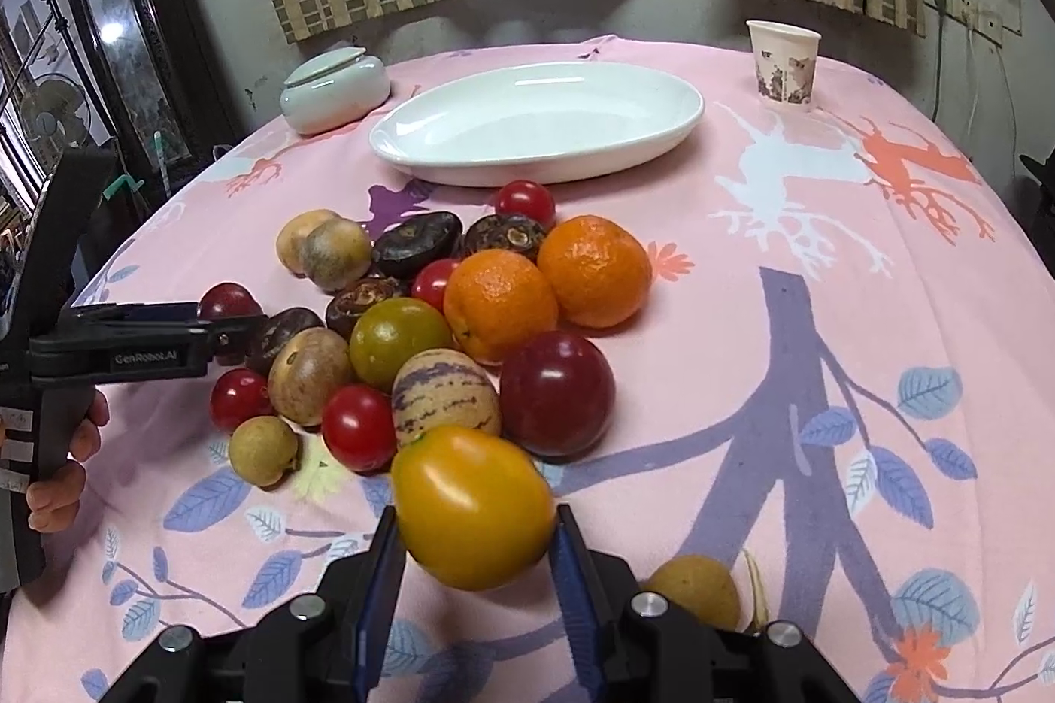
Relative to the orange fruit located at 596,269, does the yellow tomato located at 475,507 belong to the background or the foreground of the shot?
the foreground
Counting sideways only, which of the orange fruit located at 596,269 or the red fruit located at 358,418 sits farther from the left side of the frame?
the orange fruit
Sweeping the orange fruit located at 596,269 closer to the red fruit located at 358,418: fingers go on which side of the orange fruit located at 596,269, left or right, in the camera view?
right
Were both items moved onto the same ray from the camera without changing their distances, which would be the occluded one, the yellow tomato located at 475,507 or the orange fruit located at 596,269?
the orange fruit
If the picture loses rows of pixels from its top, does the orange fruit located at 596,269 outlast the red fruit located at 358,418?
no
